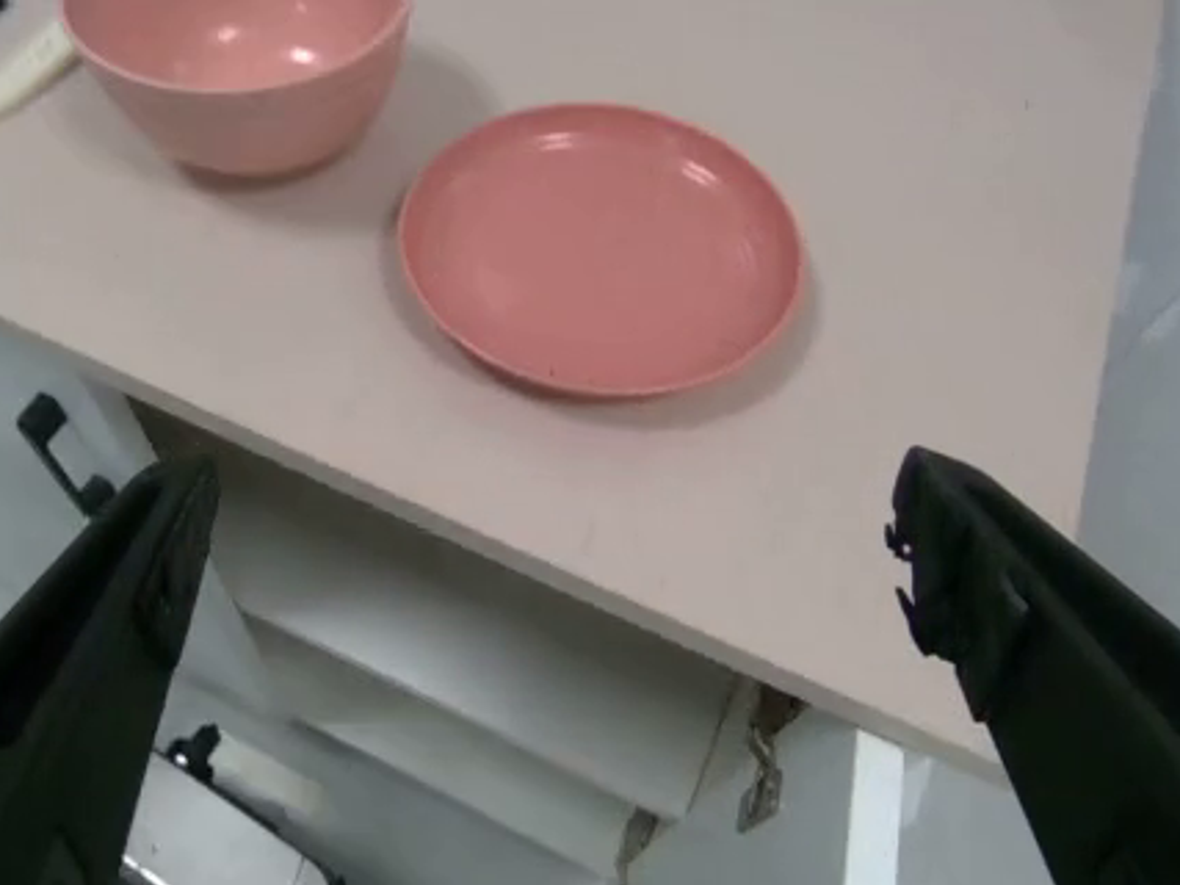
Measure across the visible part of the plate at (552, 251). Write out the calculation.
Actual size ≈ 16.7 cm
Edge pixels: (402, 251), (800, 251)
Size in the image = 800 − 402 = 398 px
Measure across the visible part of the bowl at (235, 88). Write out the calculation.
Actual size ≈ 11.2 cm
Edge pixels: (106, 88), (388, 88)
Size in the image = 388 − 106 = 282 px
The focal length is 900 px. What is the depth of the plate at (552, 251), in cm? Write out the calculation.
Distance = focal length × actual size ÷ size in the image = 900 × 16.7 ÷ 398 = 37.8 cm
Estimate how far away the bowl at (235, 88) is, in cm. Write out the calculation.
Distance = focal length × actual size ÷ size in the image = 900 × 11.2 ÷ 282 = 35.7 cm
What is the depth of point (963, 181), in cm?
39.8
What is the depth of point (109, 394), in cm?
45.2
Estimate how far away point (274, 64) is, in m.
0.423
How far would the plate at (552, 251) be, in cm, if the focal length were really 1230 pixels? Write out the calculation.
Distance = focal length × actual size ÷ size in the image = 1230 × 16.7 ÷ 398 = 51.6 cm
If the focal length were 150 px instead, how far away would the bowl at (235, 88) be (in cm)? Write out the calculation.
Distance = focal length × actual size ÷ size in the image = 150 × 11.2 ÷ 282 = 6.0 cm
